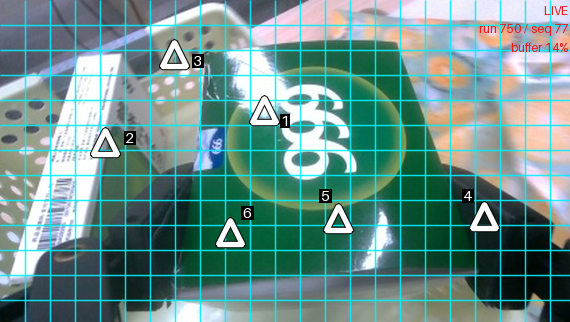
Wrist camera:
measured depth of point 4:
2.6 inches
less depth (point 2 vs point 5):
point 5
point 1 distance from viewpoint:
3.4 inches
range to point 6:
2.8 inches
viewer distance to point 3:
9.4 inches
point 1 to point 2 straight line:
4.9 inches
